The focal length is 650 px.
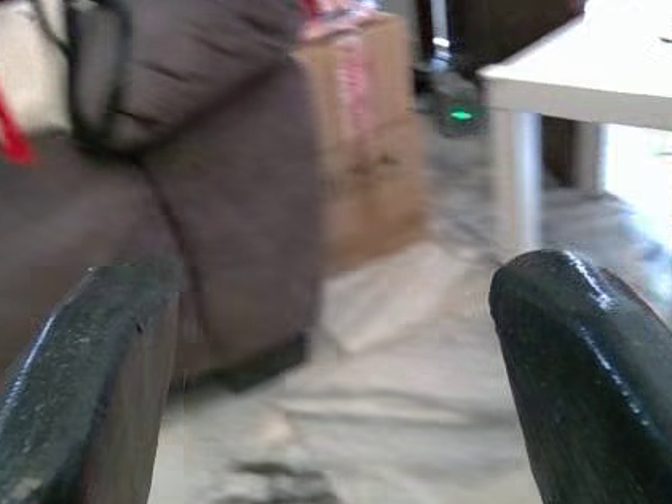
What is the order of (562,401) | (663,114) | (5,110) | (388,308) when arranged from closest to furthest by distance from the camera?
(562,401) < (5,110) < (663,114) < (388,308)

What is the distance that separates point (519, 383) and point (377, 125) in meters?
1.019

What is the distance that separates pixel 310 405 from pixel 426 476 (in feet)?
0.641

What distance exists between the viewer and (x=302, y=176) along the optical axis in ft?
2.783

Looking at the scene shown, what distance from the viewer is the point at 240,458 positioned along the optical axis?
876 mm

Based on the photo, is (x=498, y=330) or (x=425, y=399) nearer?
(x=498, y=330)

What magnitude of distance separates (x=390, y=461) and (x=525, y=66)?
58.8 cm

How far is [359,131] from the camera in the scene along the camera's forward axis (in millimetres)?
1074

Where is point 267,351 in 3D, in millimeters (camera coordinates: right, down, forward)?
(-101, 144, 940)

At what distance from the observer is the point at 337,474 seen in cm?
84.1

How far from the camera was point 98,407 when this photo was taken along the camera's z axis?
0.059m

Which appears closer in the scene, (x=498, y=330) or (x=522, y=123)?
(x=498, y=330)

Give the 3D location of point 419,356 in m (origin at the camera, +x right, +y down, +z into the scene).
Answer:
(0.122, 0.156, 0.982)

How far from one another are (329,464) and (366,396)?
0.120m

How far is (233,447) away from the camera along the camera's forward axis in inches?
35.19

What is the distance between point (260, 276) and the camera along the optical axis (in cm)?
86.6

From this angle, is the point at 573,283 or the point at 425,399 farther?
the point at 425,399

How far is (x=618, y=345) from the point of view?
71mm

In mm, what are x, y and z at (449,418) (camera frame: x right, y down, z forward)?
(150, 223, 884)

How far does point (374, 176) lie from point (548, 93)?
0.327 meters

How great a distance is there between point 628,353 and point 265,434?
0.879 meters

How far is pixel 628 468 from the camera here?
67 mm

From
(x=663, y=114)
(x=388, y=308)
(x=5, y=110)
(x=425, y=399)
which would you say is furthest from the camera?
(x=388, y=308)
